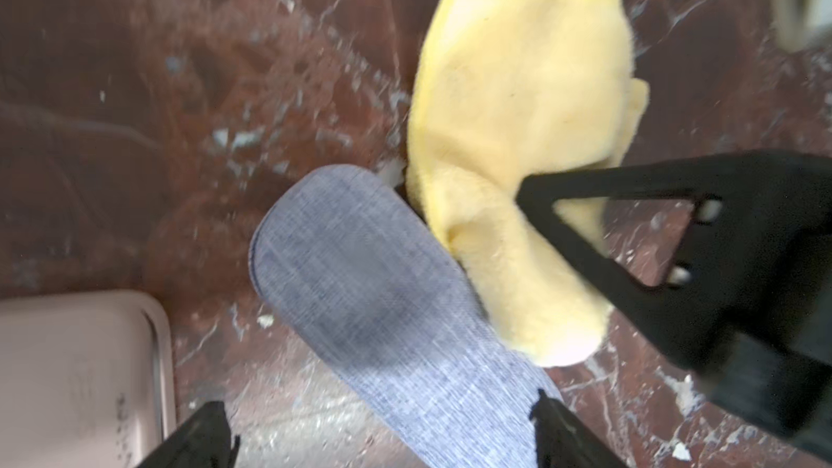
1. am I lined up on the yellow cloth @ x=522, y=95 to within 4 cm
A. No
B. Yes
A
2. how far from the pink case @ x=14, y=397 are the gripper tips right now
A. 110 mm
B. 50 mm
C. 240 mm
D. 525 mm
A
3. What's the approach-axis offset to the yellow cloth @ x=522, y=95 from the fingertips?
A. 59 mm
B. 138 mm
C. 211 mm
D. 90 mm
D
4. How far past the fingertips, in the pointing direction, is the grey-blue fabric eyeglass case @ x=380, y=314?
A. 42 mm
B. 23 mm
A
